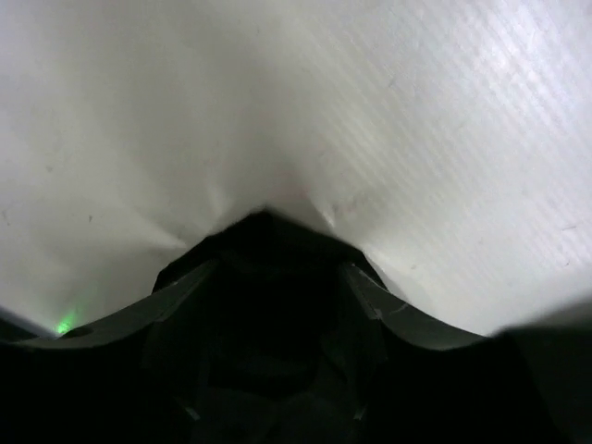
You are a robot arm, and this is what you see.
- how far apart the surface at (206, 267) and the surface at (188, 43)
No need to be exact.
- Roughly 7cm.
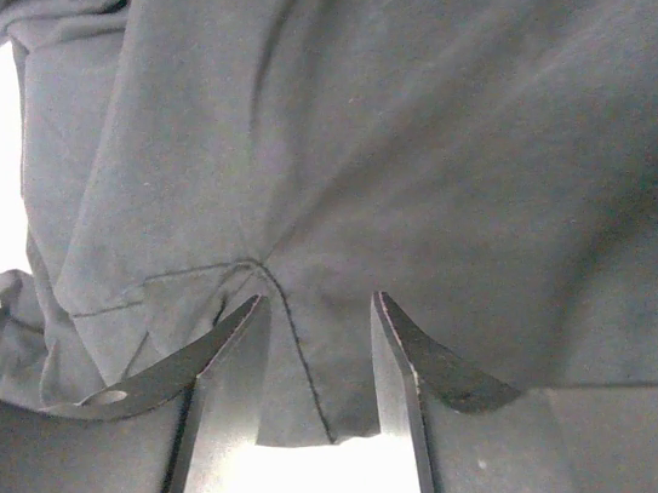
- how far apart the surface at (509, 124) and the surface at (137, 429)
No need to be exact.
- Roughly 14cm.
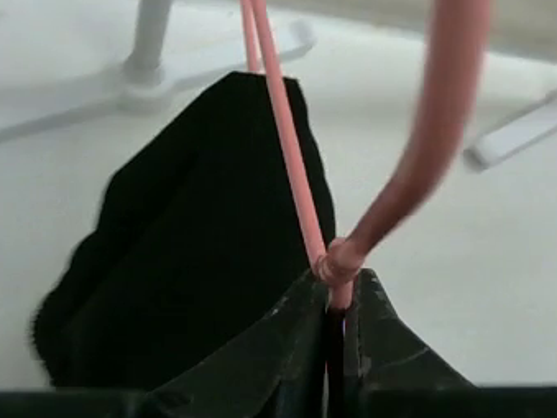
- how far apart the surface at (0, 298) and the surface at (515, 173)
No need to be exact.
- Roughly 52cm.
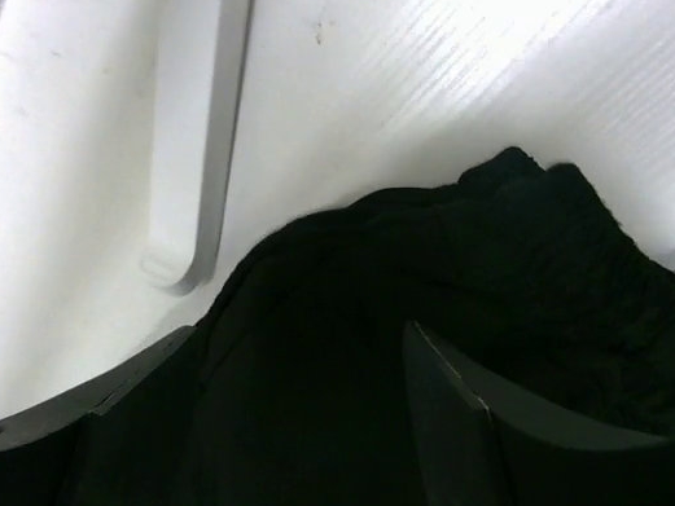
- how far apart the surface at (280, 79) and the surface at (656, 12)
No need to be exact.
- Roughly 14cm.
